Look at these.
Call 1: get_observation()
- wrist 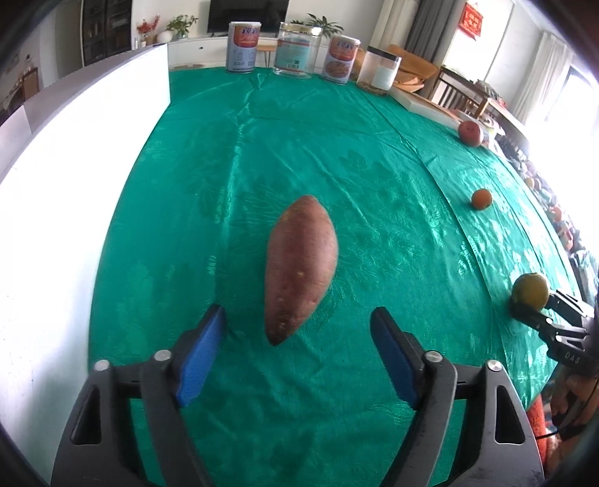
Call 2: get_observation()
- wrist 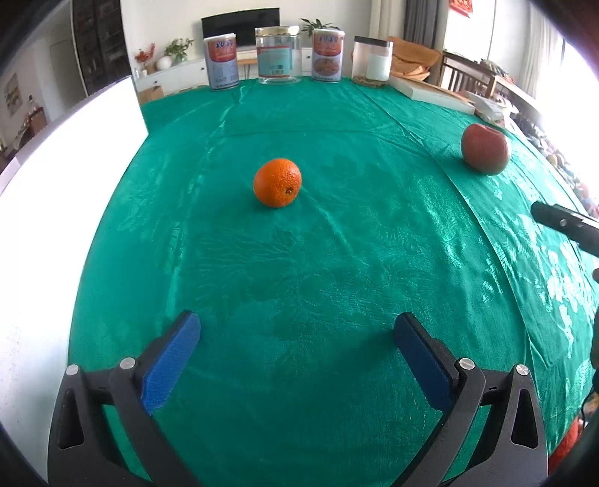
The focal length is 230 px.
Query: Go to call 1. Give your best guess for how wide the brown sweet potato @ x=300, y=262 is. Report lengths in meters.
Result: Something like 0.036 m.
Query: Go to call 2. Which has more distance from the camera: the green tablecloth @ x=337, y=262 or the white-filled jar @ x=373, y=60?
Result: The white-filled jar is further away.
